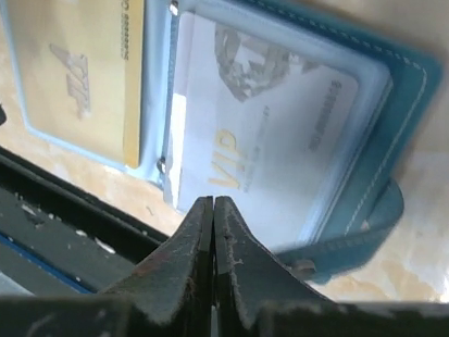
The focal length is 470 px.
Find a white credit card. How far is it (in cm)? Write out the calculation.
Location: (266, 99)
Endpoints: (179, 111), (338, 169)
Apparent size = sqrt((338 - 179)**2 + (169 - 111)**2) = 169 px
True size ~ 5.5 cm
Depth = focal length * true size / apparent size = 470 * 5.5 / 169 = 15.3 cm
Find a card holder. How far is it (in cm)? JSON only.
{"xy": [270, 30], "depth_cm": 12.9}
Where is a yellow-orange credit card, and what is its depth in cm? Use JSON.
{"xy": [75, 1], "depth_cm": 15.5}
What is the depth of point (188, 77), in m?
0.150
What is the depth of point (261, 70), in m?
0.136
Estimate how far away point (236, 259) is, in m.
0.093
